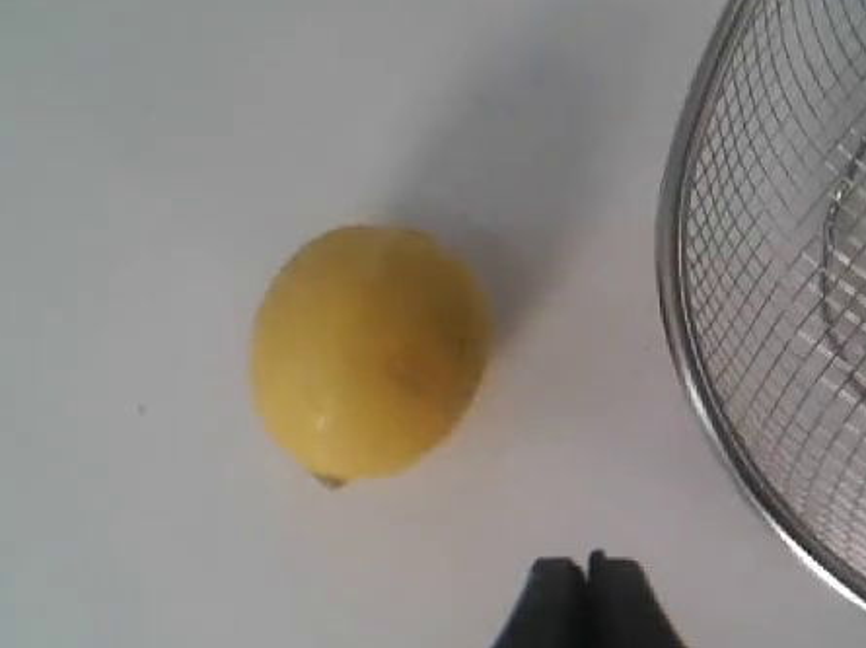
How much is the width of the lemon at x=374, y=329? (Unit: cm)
5.7 centimetres
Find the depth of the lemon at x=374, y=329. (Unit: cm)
The depth is 22.7 centimetres.
